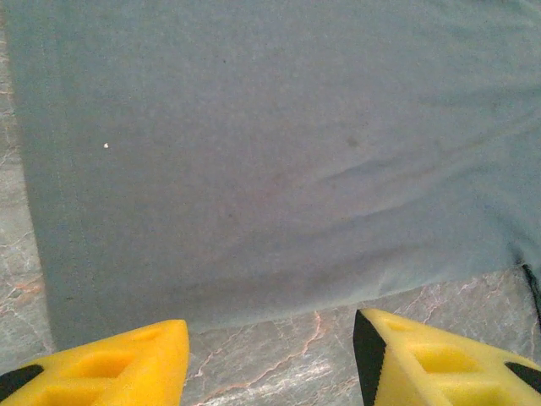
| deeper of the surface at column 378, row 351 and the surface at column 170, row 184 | The surface at column 170, row 184 |
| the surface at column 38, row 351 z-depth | 16 cm |
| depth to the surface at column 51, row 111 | 17 cm |
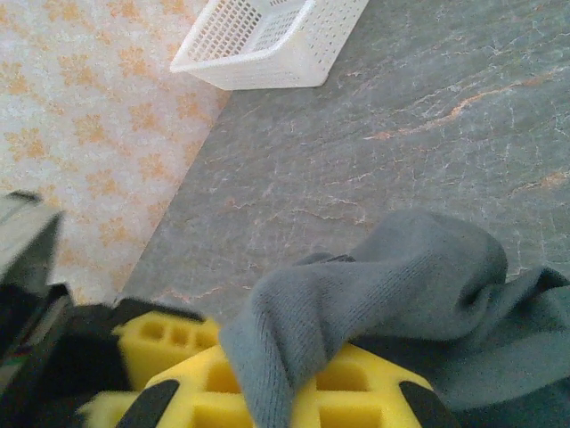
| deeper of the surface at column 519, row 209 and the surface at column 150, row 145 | The surface at column 150, row 145 |
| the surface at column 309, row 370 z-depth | 7 cm |
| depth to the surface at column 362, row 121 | 41 cm |
